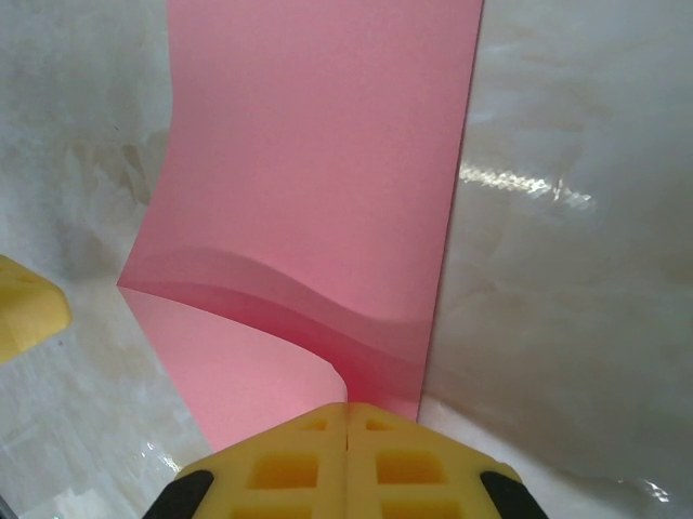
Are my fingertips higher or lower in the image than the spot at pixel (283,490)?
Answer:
Higher
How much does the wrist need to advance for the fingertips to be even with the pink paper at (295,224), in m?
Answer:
About 0.04 m
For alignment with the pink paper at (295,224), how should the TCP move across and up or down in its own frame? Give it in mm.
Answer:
Left by 14 mm and up by 33 mm
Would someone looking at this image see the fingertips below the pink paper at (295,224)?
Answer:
Yes
